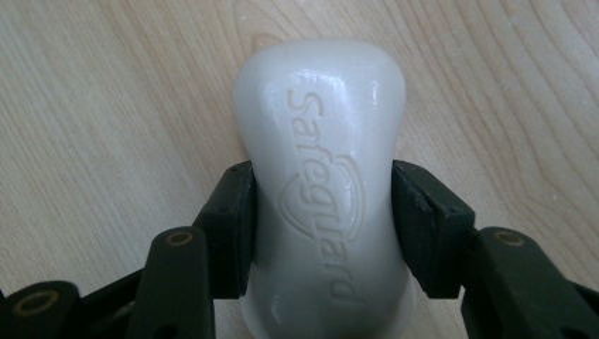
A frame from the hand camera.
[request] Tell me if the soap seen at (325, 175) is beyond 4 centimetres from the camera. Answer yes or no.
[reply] yes
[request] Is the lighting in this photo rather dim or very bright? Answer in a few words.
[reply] Rather dim
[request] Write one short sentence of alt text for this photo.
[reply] A black gripper holds a white bar of Safeguard soap over a light wood-grain surface.
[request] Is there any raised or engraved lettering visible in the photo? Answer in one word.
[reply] Yes
